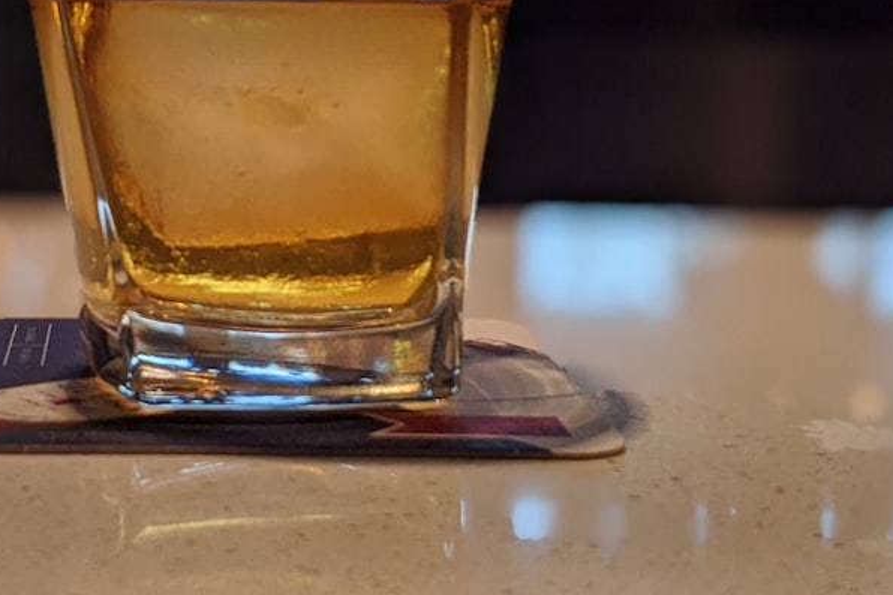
Input: What is the depth value of the clear glass tumbler at pixel <273, 92> in cm? Return JSON.
Output: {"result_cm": 42.2}
Input: Determine the length of the glass base at pixel <279, 361>. [cm] Return JSON.
Output: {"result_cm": 5.8}
